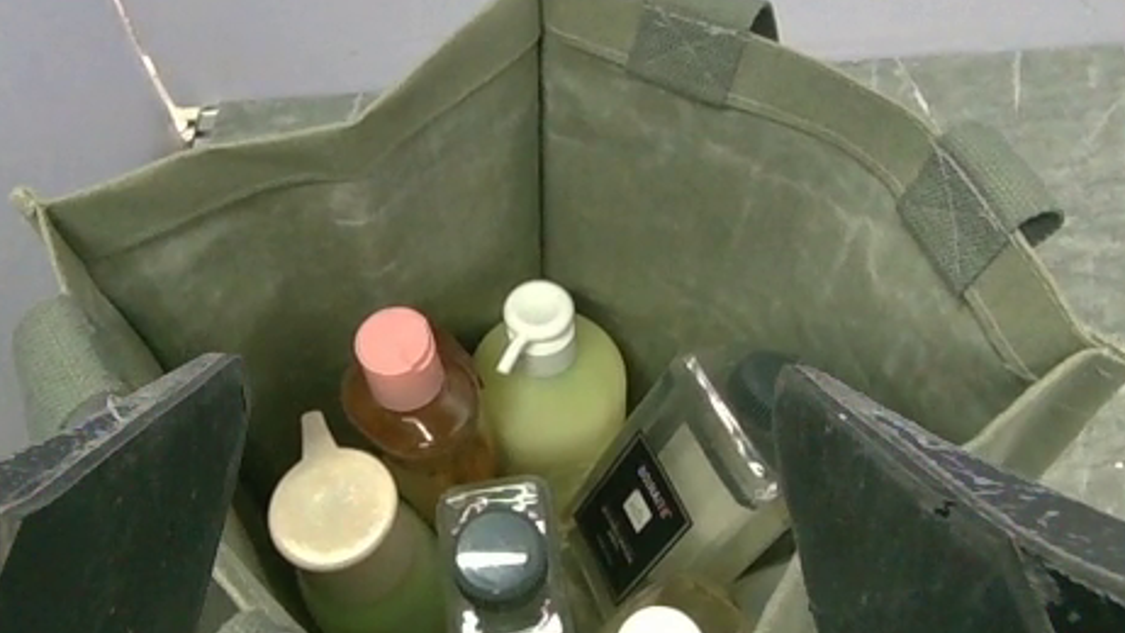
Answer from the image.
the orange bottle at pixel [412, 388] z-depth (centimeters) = 37.2
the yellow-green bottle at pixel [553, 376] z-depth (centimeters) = 43.5
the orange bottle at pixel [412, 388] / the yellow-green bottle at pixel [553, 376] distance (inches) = 3.3
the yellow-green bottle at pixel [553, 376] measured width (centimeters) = 7.5
